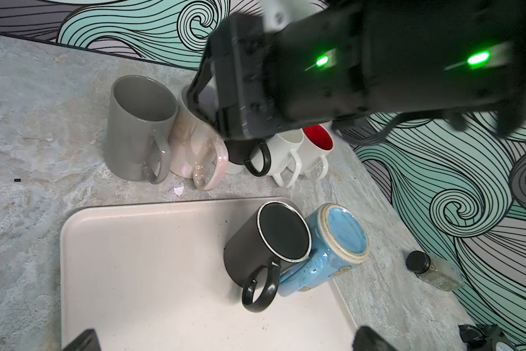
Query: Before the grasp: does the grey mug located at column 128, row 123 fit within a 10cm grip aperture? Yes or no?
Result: yes
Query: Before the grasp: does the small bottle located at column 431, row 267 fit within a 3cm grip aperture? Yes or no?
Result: no
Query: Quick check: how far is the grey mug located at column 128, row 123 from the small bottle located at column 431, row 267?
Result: Roughly 616mm.
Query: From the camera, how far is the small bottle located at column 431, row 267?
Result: Maybe 527mm.
